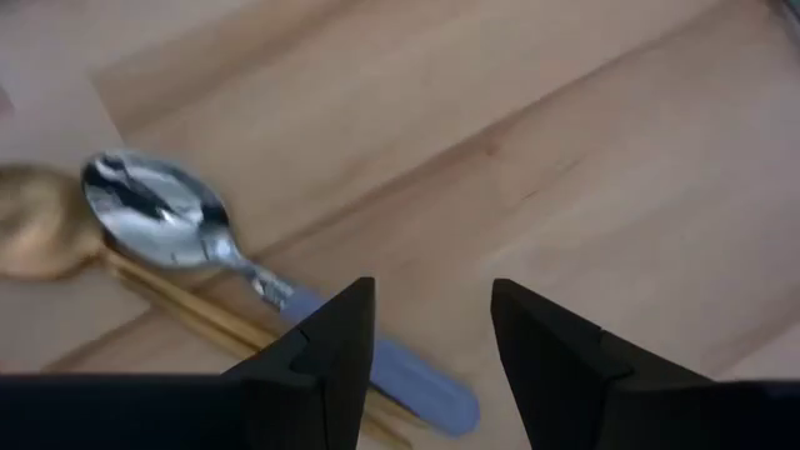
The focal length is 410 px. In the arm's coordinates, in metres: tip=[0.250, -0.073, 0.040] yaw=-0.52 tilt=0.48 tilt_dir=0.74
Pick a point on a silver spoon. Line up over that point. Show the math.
Silver spoon: at (175, 225)
Spot straight below the gripper: (407, 290)
Offset right in the picture ~ -0.085 m
Offset up in the picture ~ 0.024 m
Picture right, in the arm's axes = (cos(yaw), sin(yaw)) = (cos(-0.52), sin(-0.52)) = (0.868, -0.497)
Picture up, in the arm's axes = (-sin(yaw), cos(yaw)) = (0.497, 0.868)
Move = offset right * picture right + offset up * picture up = -0.085 * (0.868, -0.497) + 0.024 * (0.497, 0.868) = (-0.062, 0.063) m
Goal = tip + move = (0.250, -0.073) + (-0.062, 0.063) = (0.188, -0.010) m
Distance to move = sqrt((-0.062)**2 + 0.063**2) = 0.088 m
Lined up before the move (within 0.02 m)? 0.088 >= 0.02, so no
